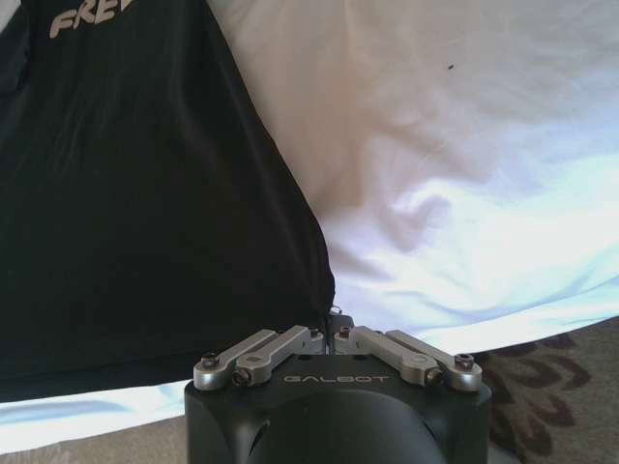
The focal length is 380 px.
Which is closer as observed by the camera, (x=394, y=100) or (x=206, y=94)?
(x=394, y=100)

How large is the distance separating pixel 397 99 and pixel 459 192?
77 millimetres

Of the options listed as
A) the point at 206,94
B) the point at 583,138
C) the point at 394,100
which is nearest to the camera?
the point at 583,138

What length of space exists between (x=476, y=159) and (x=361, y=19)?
0.451 feet

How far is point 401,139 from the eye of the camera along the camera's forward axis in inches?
9.79

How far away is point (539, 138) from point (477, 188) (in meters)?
0.045

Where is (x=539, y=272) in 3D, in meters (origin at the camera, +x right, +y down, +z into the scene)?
(0.161, 0.025, 0.258)

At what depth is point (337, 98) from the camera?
270 millimetres

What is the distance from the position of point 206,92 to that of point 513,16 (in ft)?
0.759

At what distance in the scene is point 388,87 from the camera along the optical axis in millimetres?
259

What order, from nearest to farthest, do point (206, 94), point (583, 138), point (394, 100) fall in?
point (583, 138) < point (394, 100) < point (206, 94)

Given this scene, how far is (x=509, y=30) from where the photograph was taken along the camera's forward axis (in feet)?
0.795

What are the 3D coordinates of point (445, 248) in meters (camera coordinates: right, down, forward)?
(0.087, 0.008, 0.233)

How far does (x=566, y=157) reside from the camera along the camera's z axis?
21.6 centimetres

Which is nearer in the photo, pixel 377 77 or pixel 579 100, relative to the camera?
pixel 579 100

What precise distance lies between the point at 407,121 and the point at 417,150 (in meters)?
0.022

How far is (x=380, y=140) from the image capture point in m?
0.253

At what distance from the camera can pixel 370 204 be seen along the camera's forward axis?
0.248 meters

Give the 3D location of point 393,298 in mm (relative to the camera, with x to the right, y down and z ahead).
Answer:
(57, 40, 245)

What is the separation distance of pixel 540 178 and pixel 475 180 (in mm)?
35

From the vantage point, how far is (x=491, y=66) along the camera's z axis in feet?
0.786

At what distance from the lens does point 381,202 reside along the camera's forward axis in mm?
246
